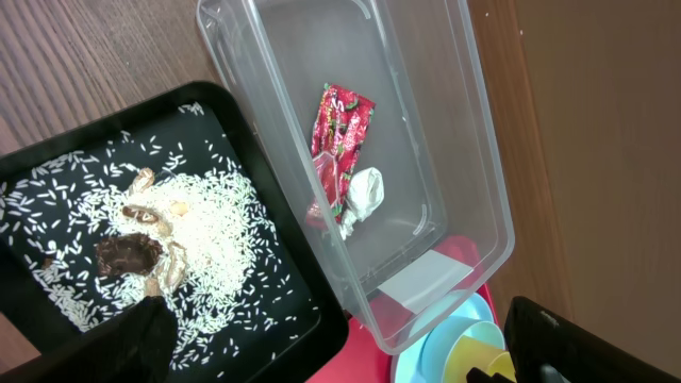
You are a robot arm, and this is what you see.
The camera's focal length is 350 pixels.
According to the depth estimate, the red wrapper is 34.1 centimeters from the camera.
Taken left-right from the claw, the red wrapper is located 0.5 centimeters to the right.
